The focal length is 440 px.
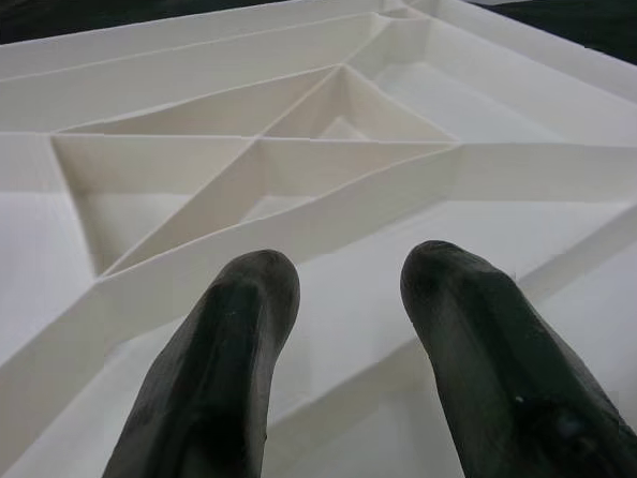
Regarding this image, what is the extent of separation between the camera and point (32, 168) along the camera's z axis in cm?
19.5

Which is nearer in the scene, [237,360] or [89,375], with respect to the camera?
[237,360]

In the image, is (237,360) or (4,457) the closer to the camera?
(237,360)

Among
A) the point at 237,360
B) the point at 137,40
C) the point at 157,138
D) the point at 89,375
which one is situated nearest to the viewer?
the point at 237,360

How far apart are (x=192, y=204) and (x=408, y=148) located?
0.307ft

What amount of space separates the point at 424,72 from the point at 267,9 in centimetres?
12.0

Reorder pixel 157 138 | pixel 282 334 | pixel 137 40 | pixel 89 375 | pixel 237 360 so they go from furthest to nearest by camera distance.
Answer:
pixel 137 40 > pixel 157 138 > pixel 89 375 > pixel 282 334 > pixel 237 360

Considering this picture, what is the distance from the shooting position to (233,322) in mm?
68

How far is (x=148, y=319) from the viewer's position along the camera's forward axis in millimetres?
144

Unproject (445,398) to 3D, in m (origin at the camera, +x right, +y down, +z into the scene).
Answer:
(0.023, 0.029, 0.080)

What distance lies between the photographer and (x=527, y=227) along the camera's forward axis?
7.68 inches

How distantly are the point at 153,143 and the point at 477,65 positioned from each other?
8.66 inches

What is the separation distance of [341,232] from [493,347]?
0.119m

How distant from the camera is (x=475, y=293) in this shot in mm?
73

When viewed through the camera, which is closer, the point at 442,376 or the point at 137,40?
the point at 442,376

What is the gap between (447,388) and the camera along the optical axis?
7.8cm

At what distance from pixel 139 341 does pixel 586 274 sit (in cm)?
16.6

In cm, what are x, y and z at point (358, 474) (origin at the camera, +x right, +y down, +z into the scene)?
(1.1, 6.5, 12.2)

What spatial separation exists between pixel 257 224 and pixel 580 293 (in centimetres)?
12.3

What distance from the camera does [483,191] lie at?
20.5 centimetres

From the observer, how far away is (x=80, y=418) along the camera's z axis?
0.417ft

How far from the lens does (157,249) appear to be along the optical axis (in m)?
0.150

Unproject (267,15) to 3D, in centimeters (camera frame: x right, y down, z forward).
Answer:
(-3.6, -15.9, 31.2)
